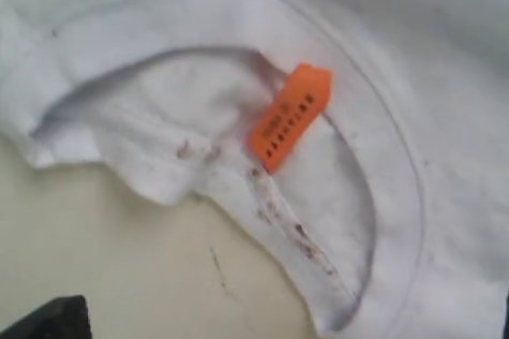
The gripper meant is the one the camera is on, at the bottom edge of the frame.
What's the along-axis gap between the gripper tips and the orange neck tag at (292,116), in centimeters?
Roughly 8.1 centimeters.
